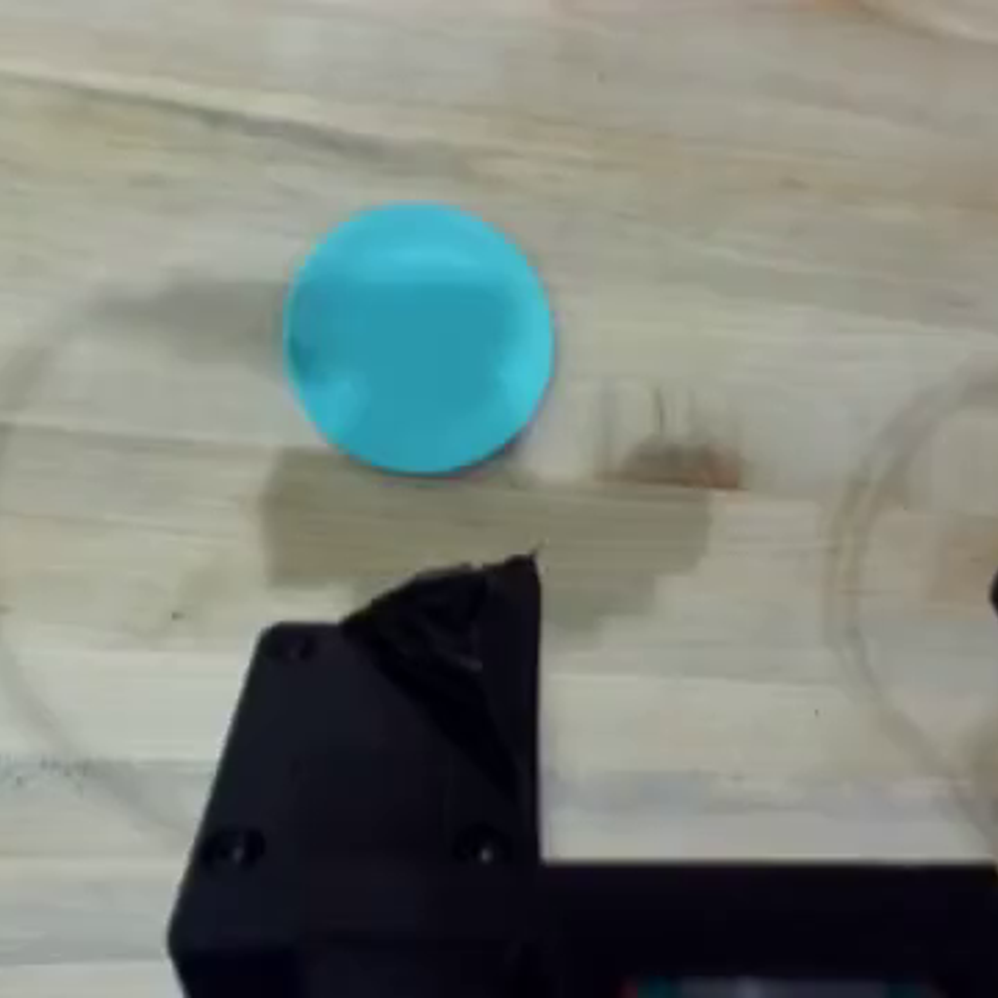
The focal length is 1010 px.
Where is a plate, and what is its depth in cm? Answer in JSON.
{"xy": [417, 339], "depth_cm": 43.6}
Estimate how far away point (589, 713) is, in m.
0.474
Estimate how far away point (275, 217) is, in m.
0.424
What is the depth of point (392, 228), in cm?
42.8
